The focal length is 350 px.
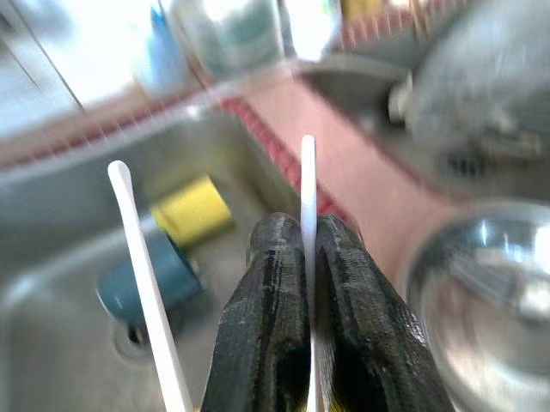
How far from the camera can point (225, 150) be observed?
0.440m

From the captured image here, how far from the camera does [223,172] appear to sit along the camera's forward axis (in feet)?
1.549

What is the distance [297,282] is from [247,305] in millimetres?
11

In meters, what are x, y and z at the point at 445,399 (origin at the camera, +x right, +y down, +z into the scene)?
(0.025, 0.030, 0.052)

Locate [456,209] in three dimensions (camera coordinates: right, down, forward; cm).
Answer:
(13.4, 0.3, 25.8)

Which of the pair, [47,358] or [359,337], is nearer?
[359,337]

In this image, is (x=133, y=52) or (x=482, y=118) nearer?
(x=133, y=52)

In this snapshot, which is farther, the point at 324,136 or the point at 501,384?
the point at 324,136

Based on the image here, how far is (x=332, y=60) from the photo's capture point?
0.441 m

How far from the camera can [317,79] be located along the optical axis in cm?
44.5

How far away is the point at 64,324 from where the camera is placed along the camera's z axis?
418 millimetres

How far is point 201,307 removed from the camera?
0.408m

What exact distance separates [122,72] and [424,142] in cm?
41.0

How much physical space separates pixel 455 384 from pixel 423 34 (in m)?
0.483

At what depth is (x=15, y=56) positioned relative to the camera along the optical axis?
0.373 meters

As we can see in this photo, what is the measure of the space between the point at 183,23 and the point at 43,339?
1.301 feet

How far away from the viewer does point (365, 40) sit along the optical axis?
18.19 inches

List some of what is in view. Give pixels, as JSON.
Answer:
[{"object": "thin white toothbrush", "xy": [307, 172]}]
